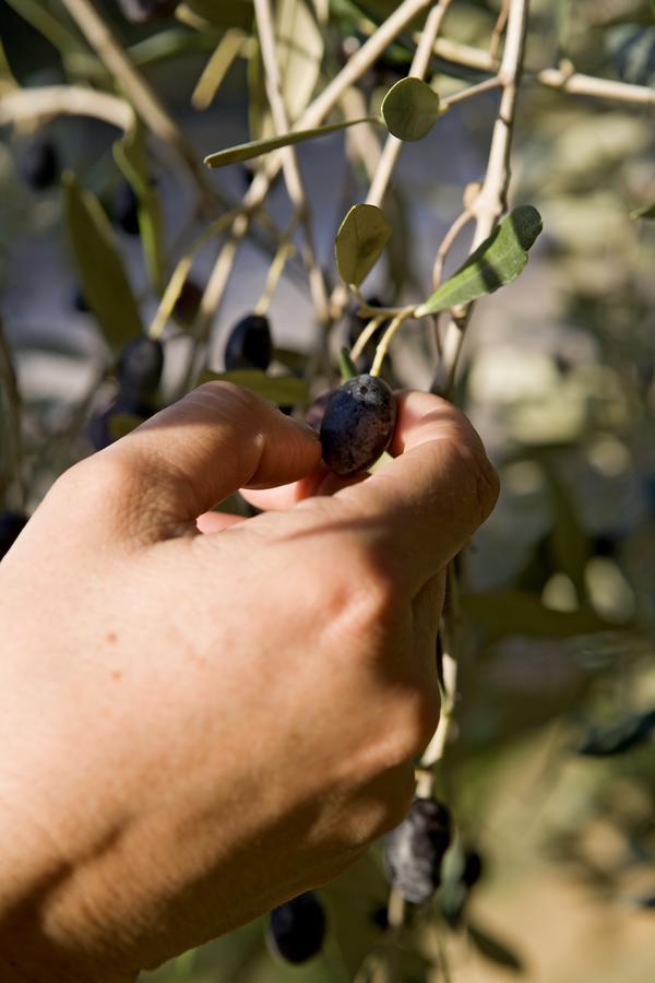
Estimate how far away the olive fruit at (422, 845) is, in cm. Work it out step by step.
Opposite edges: (432, 797), (404, 902)
Real size ≈ 2.6 cm
Size in pixels = √((432 - 404)² + (902 - 797)²) = 109 px
Focal length ≈ 2240 px
Depth = focal length · real size / size in pixels = 2240 · 2.6 / 109 = 53.4 cm
